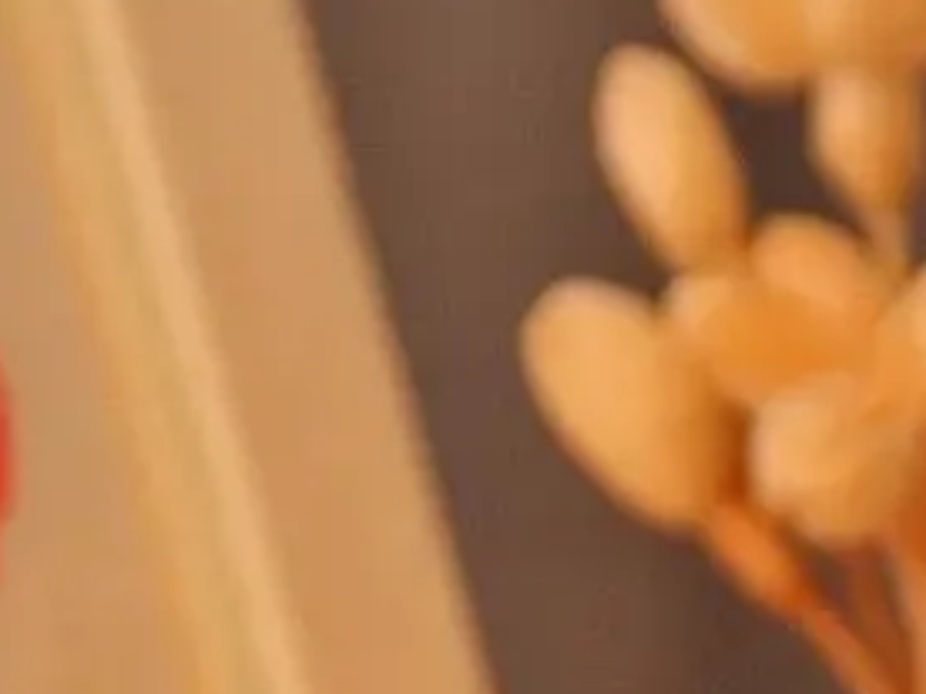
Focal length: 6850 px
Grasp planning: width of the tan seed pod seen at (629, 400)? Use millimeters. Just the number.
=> 13
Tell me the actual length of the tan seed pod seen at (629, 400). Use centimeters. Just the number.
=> 2.3
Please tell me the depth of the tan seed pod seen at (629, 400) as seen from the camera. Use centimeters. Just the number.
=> 57.6
